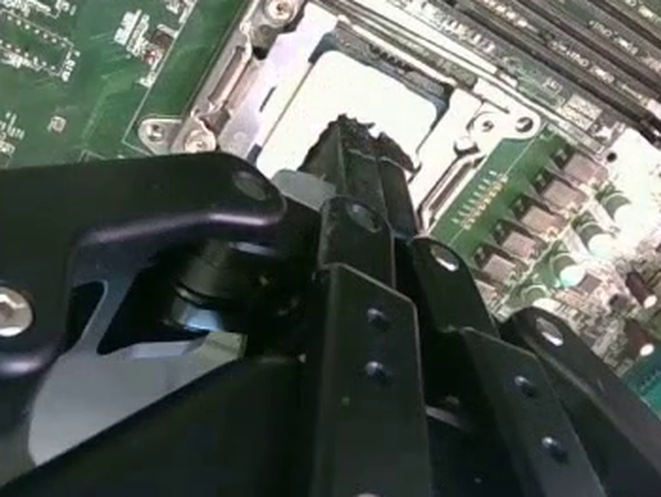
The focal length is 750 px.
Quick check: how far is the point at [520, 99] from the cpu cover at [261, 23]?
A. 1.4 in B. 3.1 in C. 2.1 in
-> B
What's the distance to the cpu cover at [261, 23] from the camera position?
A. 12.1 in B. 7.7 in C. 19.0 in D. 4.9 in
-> B
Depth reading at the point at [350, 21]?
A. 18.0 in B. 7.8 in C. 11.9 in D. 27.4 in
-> B
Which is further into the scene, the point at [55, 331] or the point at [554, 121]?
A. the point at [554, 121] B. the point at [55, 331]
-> A
